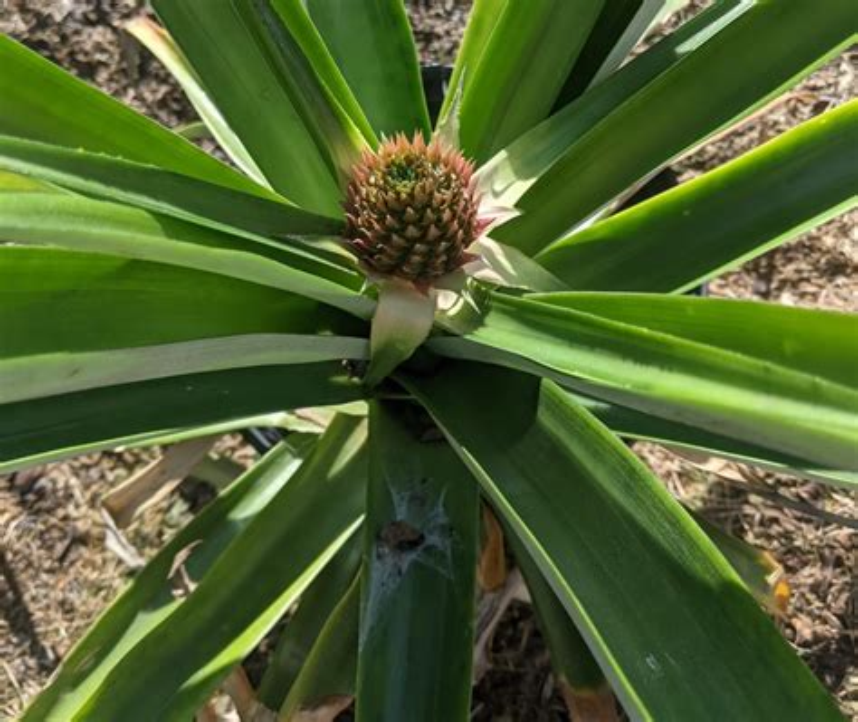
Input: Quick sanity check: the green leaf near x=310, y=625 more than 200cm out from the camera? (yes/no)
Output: no
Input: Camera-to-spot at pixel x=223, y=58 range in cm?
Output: roughly 77.3cm
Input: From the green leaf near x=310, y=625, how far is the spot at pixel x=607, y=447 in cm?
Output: roughly 28.6cm
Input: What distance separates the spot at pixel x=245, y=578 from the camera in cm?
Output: roughly 84.4cm
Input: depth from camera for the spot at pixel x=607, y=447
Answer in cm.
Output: roughly 71.5cm
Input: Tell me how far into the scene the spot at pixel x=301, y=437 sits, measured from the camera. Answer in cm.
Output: roughly 95.5cm
